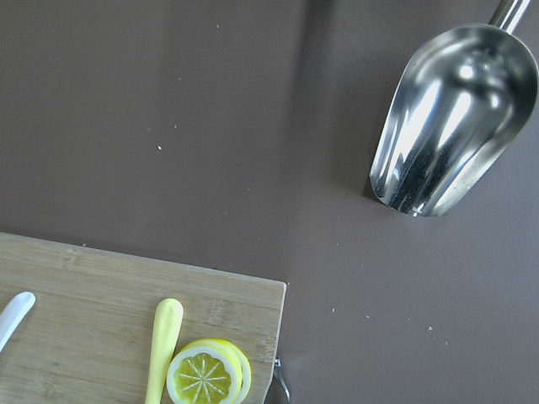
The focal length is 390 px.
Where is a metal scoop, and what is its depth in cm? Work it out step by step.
Pixel: (465, 97)
Edge pixels: (408, 63), (509, 143)
Apparent size = √((509 - 408)² + (143 - 63)²) = 129 px
Real size ≈ 9.6 cm
Depth = focal length × real size / apparent size = 390 × 9.6 / 129 = 29.0 cm
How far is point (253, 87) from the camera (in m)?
0.339
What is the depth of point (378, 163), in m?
0.309
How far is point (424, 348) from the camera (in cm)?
32.3
